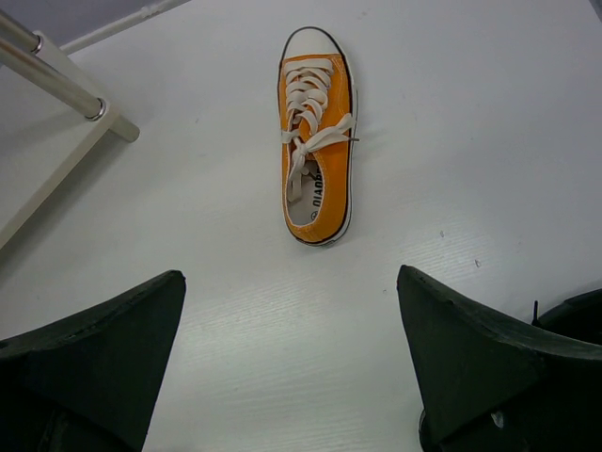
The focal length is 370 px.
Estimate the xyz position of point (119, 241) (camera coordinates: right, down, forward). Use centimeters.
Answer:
(-22.8, 1.6, 46.0)

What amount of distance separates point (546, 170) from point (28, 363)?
1.350 feet

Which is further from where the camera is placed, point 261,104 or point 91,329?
point 261,104

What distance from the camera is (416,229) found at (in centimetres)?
37.3

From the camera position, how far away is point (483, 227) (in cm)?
35.7

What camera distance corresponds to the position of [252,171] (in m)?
0.434

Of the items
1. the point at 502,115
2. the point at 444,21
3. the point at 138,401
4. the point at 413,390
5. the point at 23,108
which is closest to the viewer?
the point at 138,401

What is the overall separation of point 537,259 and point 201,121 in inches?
15.82

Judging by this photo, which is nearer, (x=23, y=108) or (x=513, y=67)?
(x=513, y=67)

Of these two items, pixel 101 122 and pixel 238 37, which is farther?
pixel 238 37

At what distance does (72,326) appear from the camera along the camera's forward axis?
3.44 inches

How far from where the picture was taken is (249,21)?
48.6 cm

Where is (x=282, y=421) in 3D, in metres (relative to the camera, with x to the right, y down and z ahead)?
(-0.020, 0.190, 0.364)

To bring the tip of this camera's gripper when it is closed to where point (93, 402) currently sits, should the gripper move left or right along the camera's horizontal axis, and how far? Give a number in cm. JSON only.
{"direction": "left", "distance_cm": 4.3}

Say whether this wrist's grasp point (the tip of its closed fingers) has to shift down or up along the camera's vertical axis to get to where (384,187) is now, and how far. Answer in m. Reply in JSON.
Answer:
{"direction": "up", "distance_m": 0.062}

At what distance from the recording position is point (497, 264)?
13.64 inches

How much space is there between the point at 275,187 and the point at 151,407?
324 mm

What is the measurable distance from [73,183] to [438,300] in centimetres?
53.5

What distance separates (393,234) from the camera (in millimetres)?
377

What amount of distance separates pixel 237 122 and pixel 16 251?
351mm

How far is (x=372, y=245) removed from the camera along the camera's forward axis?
0.380 metres

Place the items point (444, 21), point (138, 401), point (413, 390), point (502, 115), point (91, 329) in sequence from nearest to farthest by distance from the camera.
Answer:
point (91, 329)
point (138, 401)
point (413, 390)
point (502, 115)
point (444, 21)

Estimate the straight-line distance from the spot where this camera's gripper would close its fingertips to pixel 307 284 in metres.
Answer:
0.243

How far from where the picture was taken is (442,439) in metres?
0.103

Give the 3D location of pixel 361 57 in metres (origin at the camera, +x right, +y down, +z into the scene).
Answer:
(0.069, -0.199, 0.431)

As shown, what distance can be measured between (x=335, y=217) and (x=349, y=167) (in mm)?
63

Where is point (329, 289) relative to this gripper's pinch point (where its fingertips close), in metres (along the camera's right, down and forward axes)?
(0.033, 0.043, 0.232)
